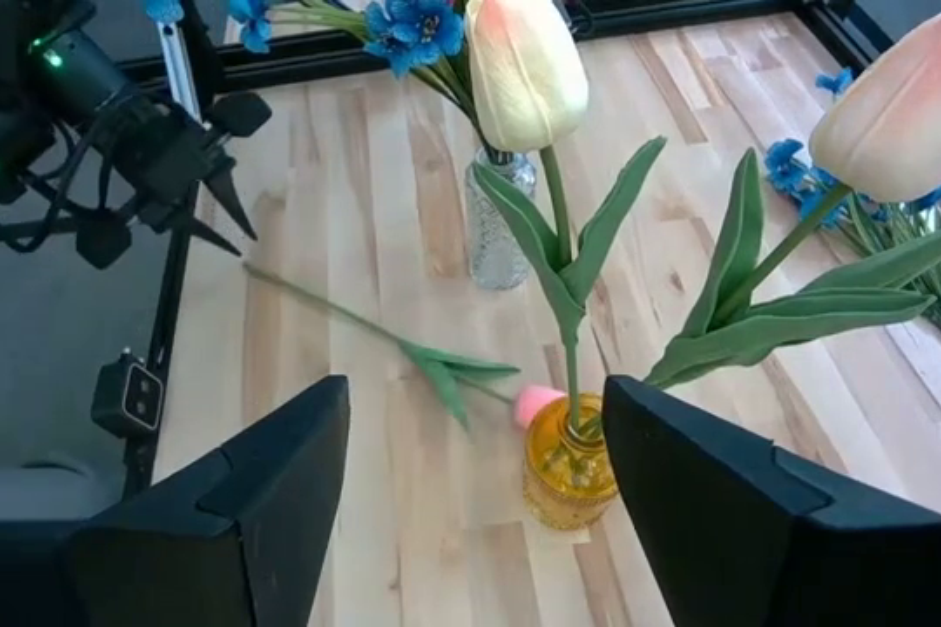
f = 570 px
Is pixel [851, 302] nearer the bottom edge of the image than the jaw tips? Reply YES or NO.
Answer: NO.
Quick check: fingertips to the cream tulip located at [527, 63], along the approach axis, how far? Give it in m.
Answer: 0.074 m from the fingertips.
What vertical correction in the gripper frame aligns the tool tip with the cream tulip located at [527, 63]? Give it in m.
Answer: Move the gripper 0.064 m up.
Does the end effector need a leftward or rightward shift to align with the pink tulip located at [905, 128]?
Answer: That's right.
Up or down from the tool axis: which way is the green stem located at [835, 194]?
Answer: In the gripper's own frame, pointing straight at the green stem located at [835, 194] requires the gripper to move up.
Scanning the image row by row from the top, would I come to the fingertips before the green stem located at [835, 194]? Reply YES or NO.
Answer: NO.
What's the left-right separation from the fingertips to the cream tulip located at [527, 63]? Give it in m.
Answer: Close to 0.015 m to the right.
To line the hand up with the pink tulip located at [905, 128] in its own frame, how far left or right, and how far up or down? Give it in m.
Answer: Move 0.097 m to the right and 0.049 m up.
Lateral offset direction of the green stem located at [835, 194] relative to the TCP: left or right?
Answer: Going by the photo, right.
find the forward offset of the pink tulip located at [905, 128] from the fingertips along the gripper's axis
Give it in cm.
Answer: 3.9 cm along the approach axis.
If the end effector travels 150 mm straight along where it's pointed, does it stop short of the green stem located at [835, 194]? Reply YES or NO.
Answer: NO
